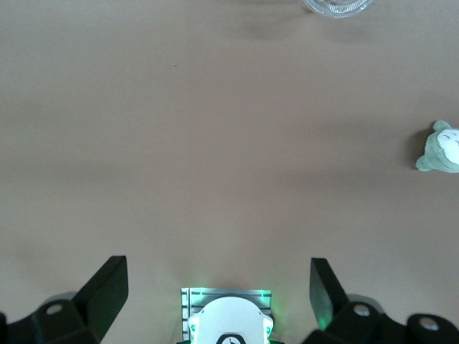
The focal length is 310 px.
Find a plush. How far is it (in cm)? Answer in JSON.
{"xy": [454, 150], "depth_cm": 50.9}
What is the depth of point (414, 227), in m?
0.625
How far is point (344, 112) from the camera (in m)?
0.542
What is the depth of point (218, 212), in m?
0.609
